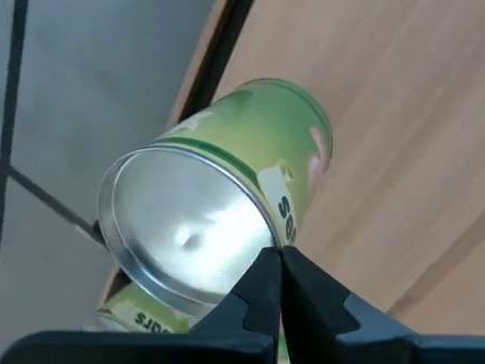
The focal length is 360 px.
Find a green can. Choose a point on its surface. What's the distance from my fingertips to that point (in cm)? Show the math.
Where the fingertips would meet: at (277, 263), depth ≈ 11.0 cm
Green can: at (206, 195), depth ≈ 12.1 cm
Forward = object depth − fingertip depth = 12.1 − 11.0 = 1.1 cm
Right of the fingertips ≈ -2.3 cm
Down from the fingertips ≈ -2.1 cm
Distance = √(forward² + right² + down²) = √(1.1² + (-2.3)² + (-2.1)²) = 3.3 cm
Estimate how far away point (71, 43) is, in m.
1.389
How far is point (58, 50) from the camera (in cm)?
142.8
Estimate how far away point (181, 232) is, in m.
0.130
